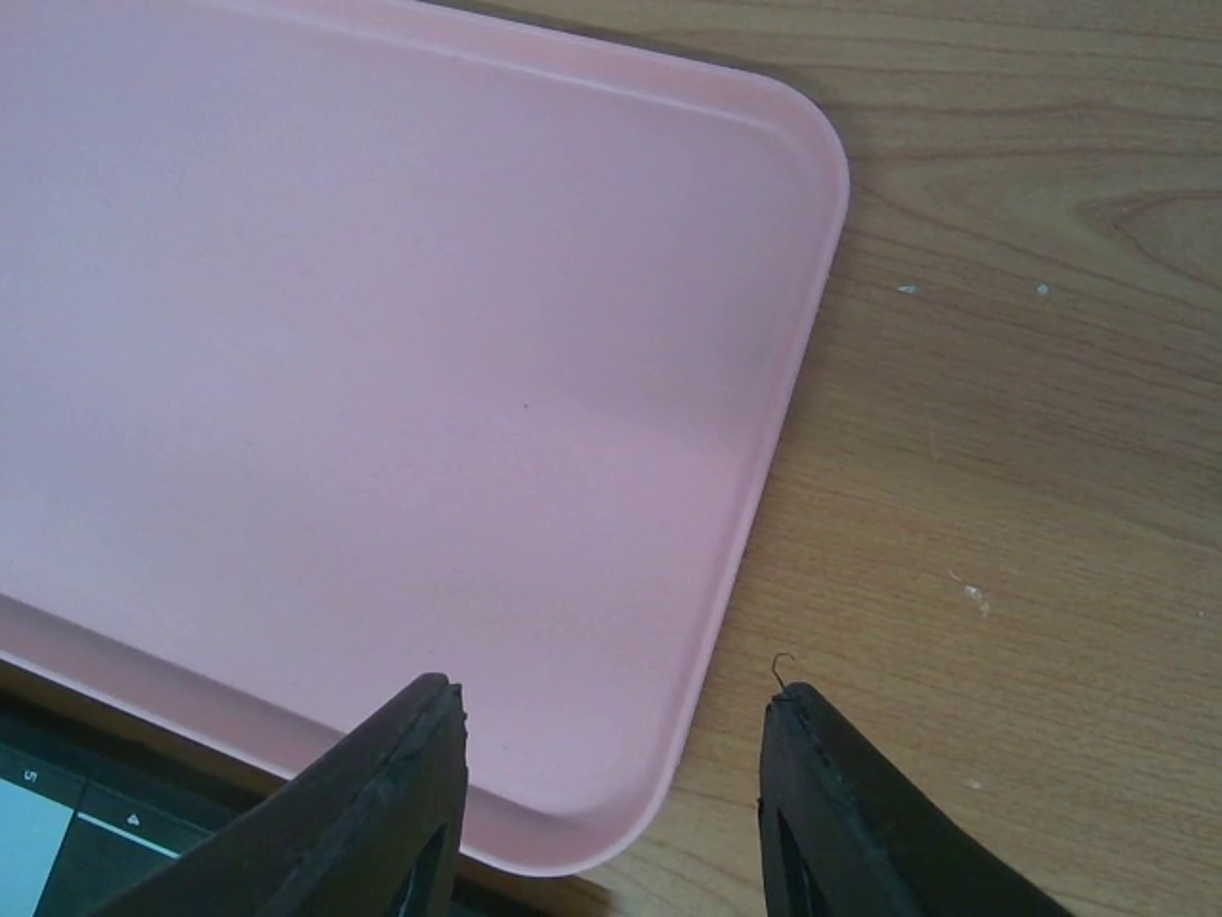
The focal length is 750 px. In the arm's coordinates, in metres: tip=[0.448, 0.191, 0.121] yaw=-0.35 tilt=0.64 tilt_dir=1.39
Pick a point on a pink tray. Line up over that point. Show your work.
Pink tray: at (409, 306)
Going straight down, the gripper lands at: (669, 655)
Offset right in the image: about -0.077 m
Offset up in the image: about 0.099 m
Image right, in the arm's axes = (cos(yaw), sin(yaw)) = (cos(-0.35), sin(-0.35)) = (0.939, -0.343)
Image up, in the arm's axes = (-sin(yaw), cos(yaw)) = (0.343, 0.939)
Move = offset right * image right + offset up * image up = -0.077 * (0.939, -0.343) + 0.099 * (0.343, 0.939) = (-0.038, 0.119) m
New position = tip + move = (0.448, 0.191) + (-0.038, 0.119) = (0.410, 0.310) m
Distance to move = sqrt((-0.038)^2 + 0.119^2) = 0.125 m
Lined up before moving (within 0.02 m)? 0.125 >= 0.02, so no
